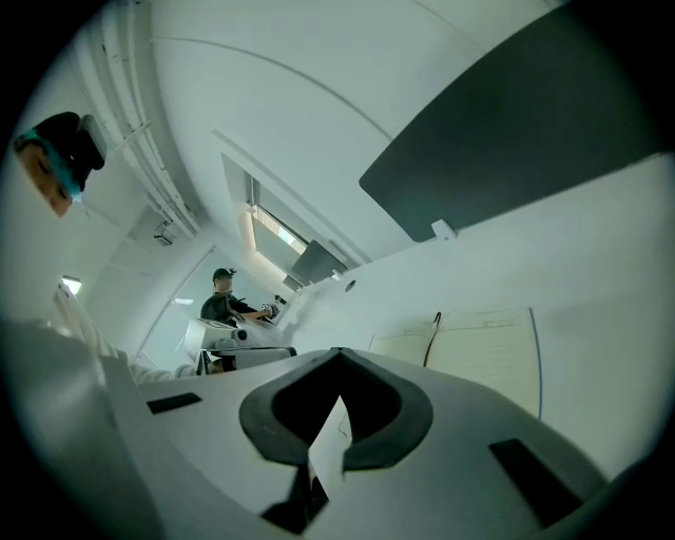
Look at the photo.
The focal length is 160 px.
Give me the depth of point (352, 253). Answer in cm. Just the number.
81.5
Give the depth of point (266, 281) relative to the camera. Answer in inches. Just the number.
99.2
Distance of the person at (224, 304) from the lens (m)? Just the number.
0.796
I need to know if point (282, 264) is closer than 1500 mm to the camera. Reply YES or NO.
NO
